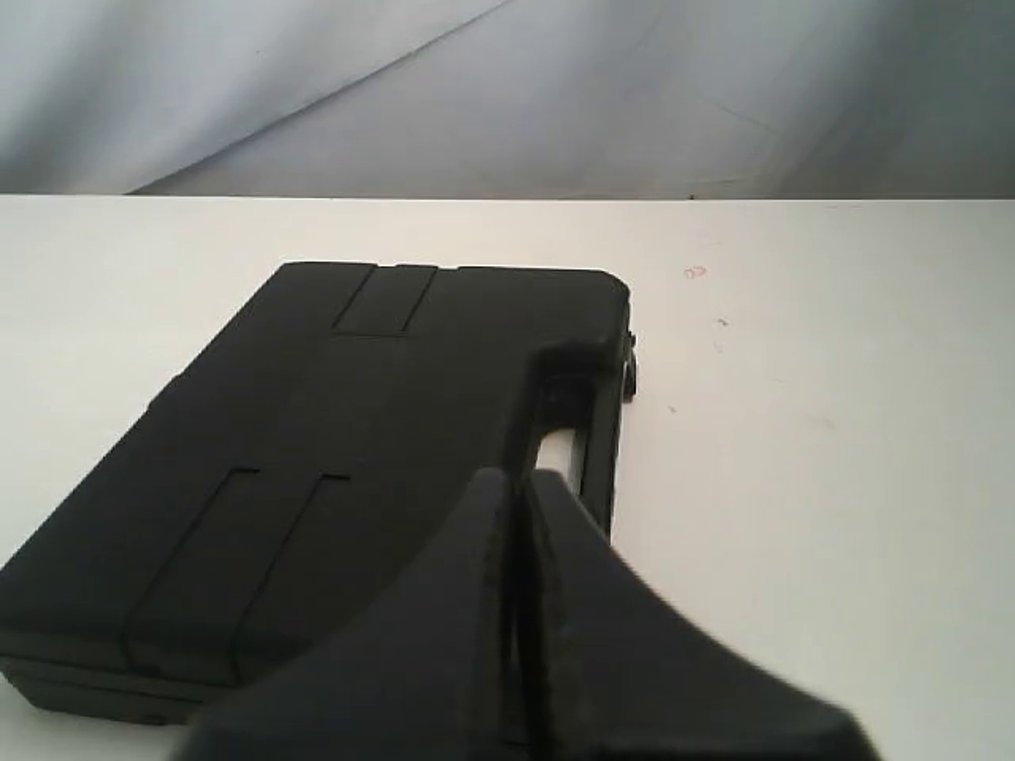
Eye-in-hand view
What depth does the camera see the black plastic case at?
12.1 inches.

